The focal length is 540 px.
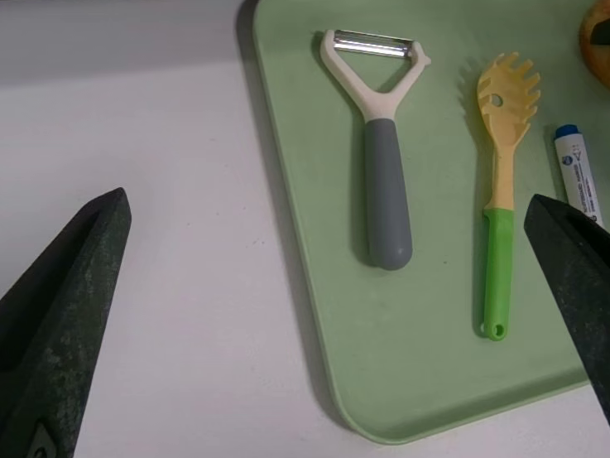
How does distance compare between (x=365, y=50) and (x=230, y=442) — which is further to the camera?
(x=365, y=50)

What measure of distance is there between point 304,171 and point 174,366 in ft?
0.414

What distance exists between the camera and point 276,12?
12.49 inches

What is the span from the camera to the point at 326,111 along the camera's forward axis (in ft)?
1.029

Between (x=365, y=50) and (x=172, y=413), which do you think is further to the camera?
(x=365, y=50)

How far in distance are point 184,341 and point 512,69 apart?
261mm

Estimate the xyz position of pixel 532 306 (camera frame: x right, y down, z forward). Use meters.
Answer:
(0.137, 0.047, 0.328)

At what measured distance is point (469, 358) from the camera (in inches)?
12.18

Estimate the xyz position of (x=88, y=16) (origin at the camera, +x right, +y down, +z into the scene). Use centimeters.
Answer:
(-11.9, -11.7, 28.8)

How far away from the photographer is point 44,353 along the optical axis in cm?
7.5

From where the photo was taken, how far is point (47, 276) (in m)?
0.089

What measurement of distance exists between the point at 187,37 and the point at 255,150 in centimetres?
7.6

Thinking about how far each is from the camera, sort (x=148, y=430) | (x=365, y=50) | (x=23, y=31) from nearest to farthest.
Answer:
(x=148, y=430)
(x=23, y=31)
(x=365, y=50)

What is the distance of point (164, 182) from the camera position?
0.282 m

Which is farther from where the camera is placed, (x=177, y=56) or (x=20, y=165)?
(x=177, y=56)

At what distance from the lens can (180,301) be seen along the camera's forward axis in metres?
0.272

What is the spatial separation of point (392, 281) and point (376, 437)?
0.084 metres

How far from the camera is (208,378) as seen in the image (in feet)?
0.882

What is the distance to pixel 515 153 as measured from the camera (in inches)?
13.63

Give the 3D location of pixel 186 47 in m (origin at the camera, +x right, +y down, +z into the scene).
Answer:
(-0.068, -0.103, 0.300)

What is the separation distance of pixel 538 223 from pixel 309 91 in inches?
8.38

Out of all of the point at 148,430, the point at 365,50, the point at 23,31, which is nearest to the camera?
the point at 148,430

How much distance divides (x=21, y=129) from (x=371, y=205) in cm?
18.8
